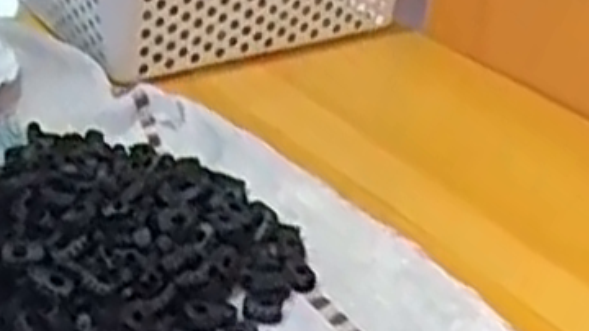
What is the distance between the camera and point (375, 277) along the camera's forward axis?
0.653 meters

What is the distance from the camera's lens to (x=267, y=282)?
2.054 ft

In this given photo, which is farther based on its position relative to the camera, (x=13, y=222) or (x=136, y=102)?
(x=136, y=102)

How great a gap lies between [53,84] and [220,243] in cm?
21.8

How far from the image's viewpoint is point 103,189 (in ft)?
2.068

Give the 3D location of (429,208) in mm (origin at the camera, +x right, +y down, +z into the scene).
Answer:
(90, 29, 774)

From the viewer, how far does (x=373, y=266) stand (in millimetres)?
662

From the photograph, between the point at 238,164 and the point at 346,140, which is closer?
the point at 238,164

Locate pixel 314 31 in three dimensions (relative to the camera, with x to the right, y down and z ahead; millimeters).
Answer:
(17, -108, 924)

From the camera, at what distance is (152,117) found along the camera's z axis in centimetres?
77.1

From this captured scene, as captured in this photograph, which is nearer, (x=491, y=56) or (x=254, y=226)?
(x=254, y=226)

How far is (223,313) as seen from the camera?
0.601 m

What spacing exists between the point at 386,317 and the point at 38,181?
20.7cm

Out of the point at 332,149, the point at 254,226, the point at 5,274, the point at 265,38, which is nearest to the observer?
the point at 5,274

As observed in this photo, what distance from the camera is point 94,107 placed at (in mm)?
769

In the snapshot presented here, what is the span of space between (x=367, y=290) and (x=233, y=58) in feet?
0.990

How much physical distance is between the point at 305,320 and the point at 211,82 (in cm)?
29.9

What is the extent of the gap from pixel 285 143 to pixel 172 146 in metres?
0.090

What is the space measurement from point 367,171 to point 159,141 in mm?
148

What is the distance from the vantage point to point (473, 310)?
0.633 m

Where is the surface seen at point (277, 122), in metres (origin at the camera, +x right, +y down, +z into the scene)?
(-0.012, -0.031, 0.832)

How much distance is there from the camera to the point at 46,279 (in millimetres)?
592

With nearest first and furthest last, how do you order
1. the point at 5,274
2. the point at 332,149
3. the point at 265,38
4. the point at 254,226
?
the point at 5,274 < the point at 254,226 < the point at 332,149 < the point at 265,38
